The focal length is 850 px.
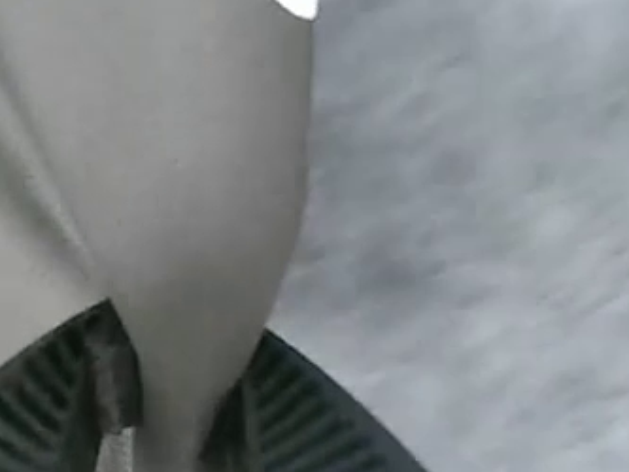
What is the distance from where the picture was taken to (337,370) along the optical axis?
19.2 centimetres

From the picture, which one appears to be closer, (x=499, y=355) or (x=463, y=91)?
(x=463, y=91)

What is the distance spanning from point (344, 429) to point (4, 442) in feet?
0.132

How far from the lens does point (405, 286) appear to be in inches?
7.30

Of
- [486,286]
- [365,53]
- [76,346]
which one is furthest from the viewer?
[486,286]

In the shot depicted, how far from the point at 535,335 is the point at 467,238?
0.029 meters

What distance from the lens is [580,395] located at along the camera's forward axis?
8.01 inches

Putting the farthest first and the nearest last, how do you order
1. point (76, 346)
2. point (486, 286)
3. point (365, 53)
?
point (486, 286) > point (365, 53) > point (76, 346)

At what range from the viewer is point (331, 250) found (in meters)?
0.180

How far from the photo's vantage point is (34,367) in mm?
112

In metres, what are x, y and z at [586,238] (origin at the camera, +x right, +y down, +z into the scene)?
(0.056, 0.000, 0.186)

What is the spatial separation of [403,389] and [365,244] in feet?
0.122

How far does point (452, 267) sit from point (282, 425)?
8.7 cm

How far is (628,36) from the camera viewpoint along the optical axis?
0.552 ft

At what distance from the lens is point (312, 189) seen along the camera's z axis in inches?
6.83

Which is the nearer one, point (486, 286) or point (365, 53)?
point (365, 53)

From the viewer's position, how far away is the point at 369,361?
19.2 centimetres

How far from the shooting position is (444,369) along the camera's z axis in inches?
7.68

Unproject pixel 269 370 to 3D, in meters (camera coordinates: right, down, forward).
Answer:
(-0.006, 0.018, 0.117)

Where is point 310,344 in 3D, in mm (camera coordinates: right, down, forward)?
(-1, 24, 188)

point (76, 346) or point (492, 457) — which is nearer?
point (76, 346)
